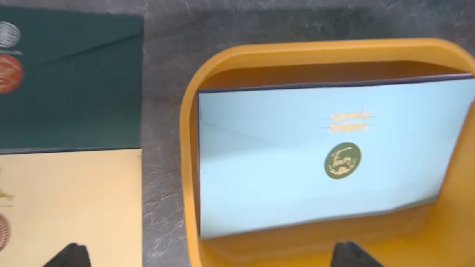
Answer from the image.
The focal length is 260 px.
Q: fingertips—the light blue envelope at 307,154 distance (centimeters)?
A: about 12.1 cm
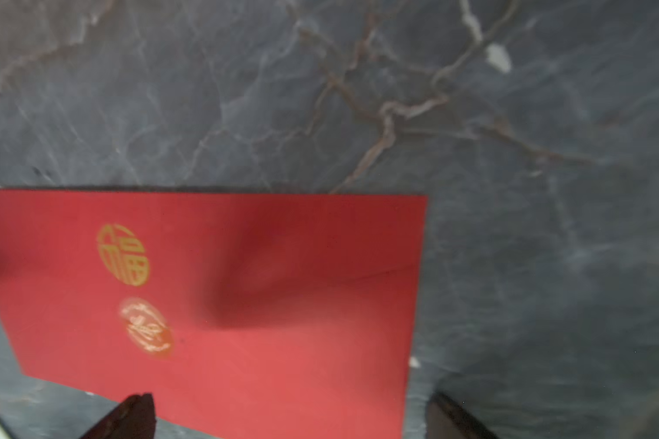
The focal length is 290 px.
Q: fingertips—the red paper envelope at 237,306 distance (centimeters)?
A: about 3.9 cm
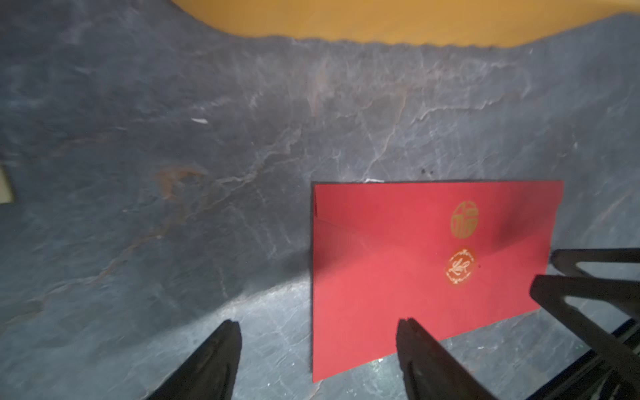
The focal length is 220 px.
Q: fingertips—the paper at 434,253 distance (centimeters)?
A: about 10.0 cm
